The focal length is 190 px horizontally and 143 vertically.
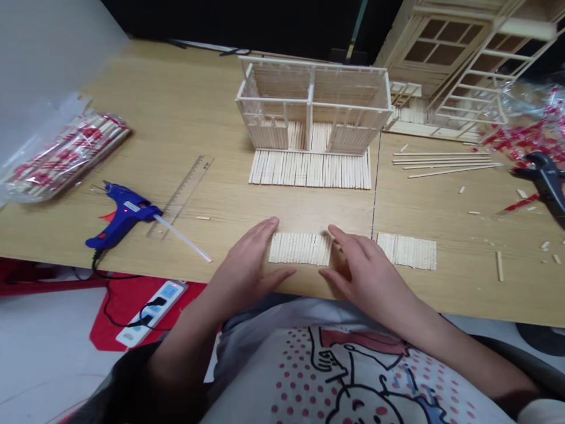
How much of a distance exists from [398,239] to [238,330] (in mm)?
361

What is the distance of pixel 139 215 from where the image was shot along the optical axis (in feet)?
0.998

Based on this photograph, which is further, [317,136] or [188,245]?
[317,136]

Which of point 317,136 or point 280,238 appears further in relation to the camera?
point 317,136

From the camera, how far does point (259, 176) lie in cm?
33.3

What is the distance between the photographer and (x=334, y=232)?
0.800 feet

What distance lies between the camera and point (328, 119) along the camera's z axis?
0.347m

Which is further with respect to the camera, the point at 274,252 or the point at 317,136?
the point at 317,136

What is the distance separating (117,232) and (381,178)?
444mm

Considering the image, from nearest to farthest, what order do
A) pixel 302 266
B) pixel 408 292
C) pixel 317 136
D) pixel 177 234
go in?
1. pixel 408 292
2. pixel 302 266
3. pixel 177 234
4. pixel 317 136

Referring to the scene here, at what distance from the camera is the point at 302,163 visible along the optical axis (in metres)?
0.336

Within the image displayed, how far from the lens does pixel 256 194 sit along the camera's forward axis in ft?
1.071

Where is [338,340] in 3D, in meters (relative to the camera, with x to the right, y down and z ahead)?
(0.064, 0.193, 0.202)

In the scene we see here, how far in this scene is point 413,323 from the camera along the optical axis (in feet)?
0.579

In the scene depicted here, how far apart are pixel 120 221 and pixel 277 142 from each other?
0.292m

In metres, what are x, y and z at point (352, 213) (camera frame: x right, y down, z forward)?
(0.118, 0.003, 0.301)

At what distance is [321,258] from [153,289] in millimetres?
537

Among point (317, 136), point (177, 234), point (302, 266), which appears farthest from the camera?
point (317, 136)

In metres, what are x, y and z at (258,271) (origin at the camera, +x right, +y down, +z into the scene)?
(-0.028, 0.095, 0.228)

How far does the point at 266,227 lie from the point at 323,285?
143 mm

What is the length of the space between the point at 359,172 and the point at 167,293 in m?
0.598

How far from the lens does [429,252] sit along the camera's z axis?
0.270 meters

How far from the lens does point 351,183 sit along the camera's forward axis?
0.319m
